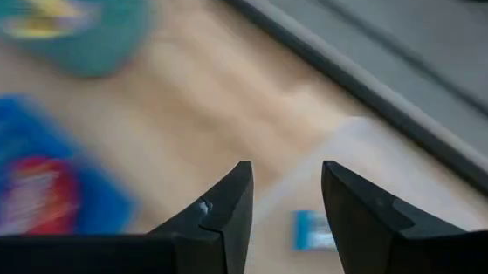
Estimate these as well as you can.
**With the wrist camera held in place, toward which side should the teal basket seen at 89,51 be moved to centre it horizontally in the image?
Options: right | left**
right

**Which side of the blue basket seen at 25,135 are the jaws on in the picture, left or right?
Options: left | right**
right

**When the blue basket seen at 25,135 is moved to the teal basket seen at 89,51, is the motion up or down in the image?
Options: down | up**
up

